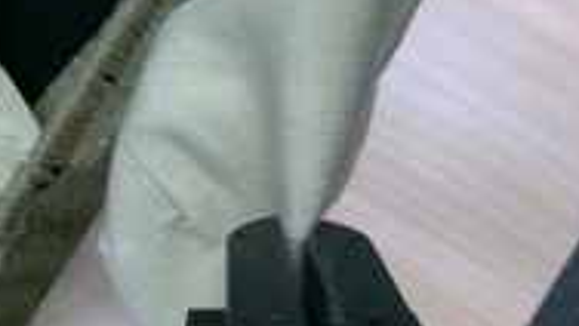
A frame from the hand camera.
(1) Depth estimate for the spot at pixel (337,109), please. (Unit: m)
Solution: about 0.109 m
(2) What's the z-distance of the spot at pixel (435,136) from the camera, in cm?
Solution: about 31.7 cm
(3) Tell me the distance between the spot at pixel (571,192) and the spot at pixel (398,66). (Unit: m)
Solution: about 0.098 m
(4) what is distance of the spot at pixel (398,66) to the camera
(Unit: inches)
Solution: about 12.5 in
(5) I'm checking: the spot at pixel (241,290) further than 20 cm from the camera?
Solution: no
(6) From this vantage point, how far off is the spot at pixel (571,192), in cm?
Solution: about 31.9 cm
